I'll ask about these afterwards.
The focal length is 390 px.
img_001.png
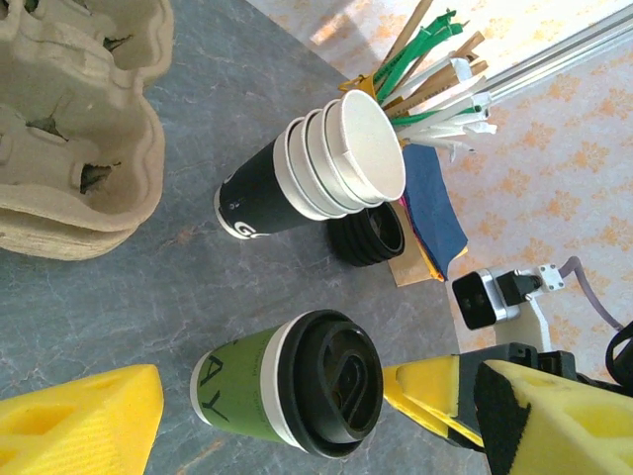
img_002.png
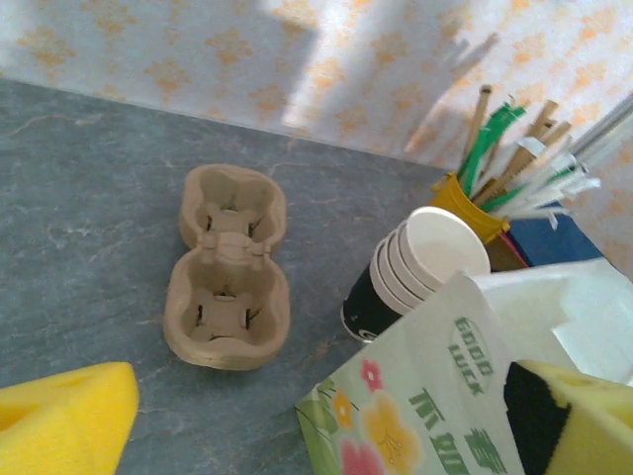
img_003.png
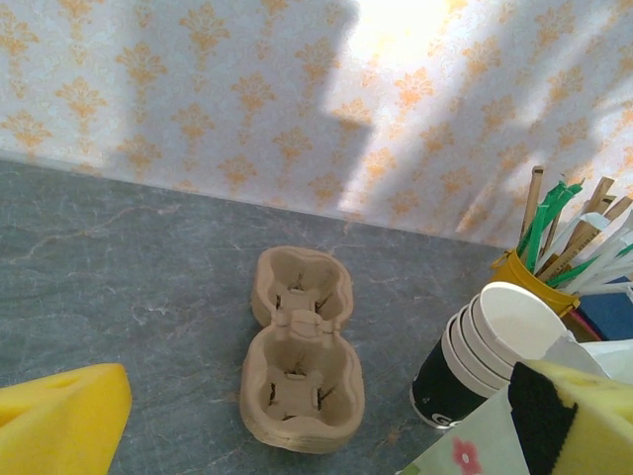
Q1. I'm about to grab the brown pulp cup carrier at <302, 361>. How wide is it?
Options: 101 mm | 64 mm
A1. 101 mm

